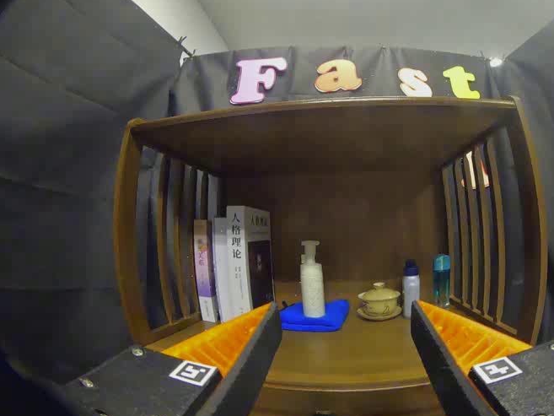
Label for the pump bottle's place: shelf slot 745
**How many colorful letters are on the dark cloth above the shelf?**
Four letters

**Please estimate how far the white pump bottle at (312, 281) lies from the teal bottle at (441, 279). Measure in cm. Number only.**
26.2

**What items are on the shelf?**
Books, a white pump bottle, a blue cloth, a lidded cup with saucer, and two small bottles

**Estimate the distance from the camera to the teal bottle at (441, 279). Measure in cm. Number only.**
47.0

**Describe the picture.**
A gripper with orange finger pads faces a brown wooden shelf holding books, bottles, a blue cloth and a lidded cup on a saucer.

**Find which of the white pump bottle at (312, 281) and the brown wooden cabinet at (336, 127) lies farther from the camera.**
white pump bottle

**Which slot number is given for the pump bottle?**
The pump bottle goes in shelf slot 745.

